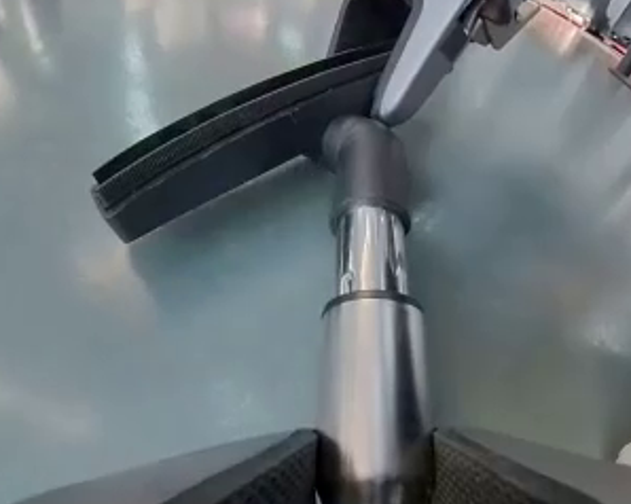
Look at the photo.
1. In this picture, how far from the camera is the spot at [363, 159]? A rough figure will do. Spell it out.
Seven inches
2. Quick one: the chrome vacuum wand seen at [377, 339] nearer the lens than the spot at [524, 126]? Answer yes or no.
Yes
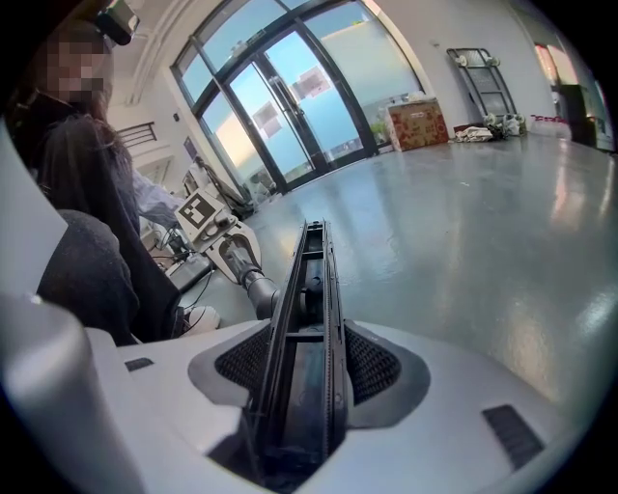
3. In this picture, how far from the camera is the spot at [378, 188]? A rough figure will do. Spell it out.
Twenty-three inches
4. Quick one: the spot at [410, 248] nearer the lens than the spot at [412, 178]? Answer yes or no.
Yes
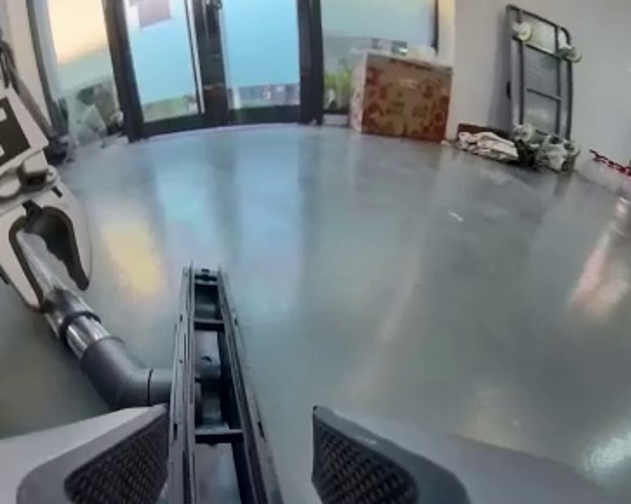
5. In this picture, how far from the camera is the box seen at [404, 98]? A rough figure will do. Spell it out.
Sixty-four inches
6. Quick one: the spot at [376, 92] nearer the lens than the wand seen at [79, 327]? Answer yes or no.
No
